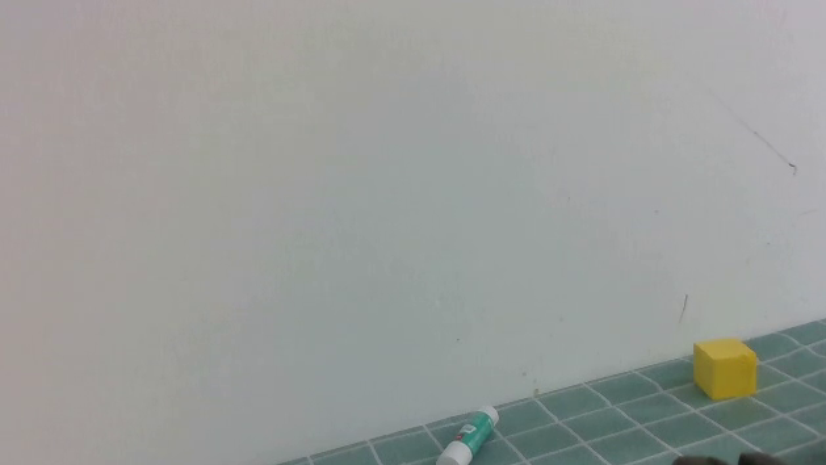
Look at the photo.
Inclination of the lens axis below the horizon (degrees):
13
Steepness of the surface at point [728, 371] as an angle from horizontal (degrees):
89
